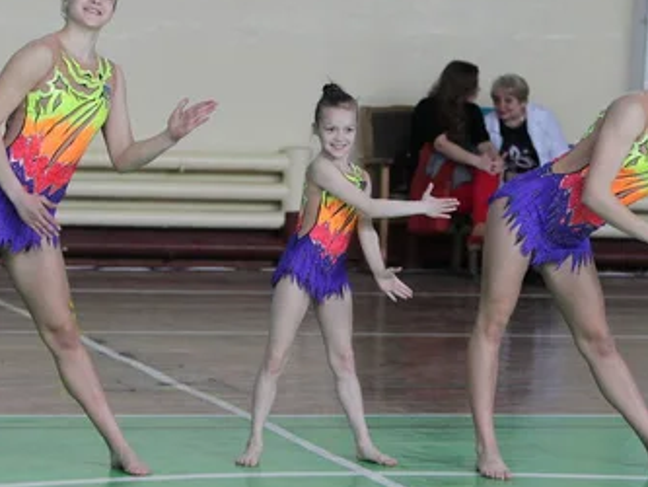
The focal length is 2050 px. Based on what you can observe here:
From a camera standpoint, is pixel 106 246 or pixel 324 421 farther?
pixel 106 246

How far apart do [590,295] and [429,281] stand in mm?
8100

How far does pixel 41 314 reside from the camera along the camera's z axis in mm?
6880

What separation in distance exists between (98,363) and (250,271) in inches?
231

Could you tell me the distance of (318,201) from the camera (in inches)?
289

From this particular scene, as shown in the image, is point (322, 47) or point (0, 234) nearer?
point (0, 234)

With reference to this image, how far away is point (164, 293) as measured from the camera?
14004mm

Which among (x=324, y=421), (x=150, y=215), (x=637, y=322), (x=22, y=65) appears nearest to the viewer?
(x=22, y=65)

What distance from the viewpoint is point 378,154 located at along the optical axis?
52.1 feet

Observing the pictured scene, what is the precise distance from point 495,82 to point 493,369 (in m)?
7.75

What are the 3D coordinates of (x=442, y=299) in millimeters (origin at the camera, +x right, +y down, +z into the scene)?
(814, 380, 14069)

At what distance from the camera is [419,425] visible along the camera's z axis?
844 cm

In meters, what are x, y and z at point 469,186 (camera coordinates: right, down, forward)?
(1.07, -0.42, 15.08)

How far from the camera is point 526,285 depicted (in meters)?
15.7

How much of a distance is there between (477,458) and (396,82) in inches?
355

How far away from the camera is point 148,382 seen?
952 centimetres

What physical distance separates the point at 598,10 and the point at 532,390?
291 inches

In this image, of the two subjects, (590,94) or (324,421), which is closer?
(324,421)

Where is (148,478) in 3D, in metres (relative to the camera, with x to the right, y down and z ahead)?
(-0.59, 0.80, 6.98)

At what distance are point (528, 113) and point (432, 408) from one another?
6.41 meters

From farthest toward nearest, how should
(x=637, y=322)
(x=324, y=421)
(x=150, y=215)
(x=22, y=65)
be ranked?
(x=150, y=215), (x=637, y=322), (x=324, y=421), (x=22, y=65)

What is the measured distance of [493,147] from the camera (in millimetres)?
14785

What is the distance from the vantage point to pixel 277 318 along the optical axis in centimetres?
730
